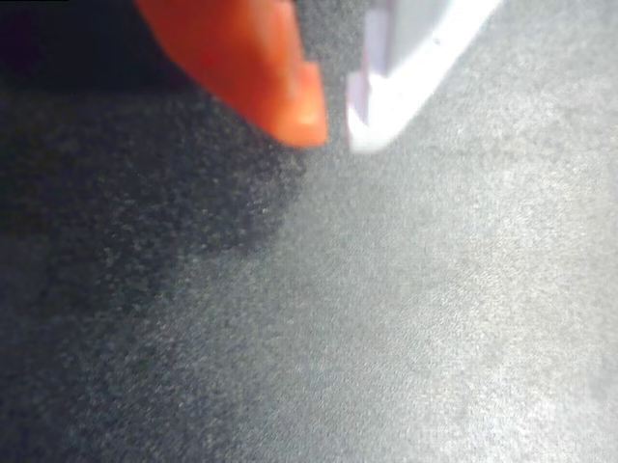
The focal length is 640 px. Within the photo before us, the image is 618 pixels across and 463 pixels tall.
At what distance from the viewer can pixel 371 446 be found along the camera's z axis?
0.338 feet

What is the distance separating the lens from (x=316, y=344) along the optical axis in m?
0.10

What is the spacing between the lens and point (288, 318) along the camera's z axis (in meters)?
0.10

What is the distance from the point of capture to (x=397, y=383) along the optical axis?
0.10 meters
